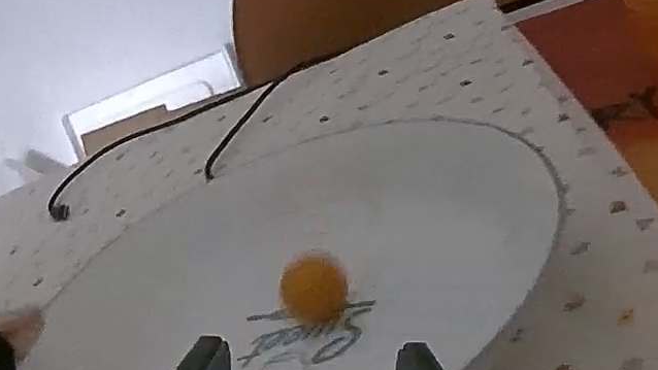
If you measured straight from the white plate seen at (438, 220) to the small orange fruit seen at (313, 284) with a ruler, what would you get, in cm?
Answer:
5.5cm or so.
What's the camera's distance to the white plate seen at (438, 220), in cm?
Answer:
About 29.1cm.
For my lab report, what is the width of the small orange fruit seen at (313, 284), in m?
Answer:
I'd put it at 0.025m.
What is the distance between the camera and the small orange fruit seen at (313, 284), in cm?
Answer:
27.5cm.
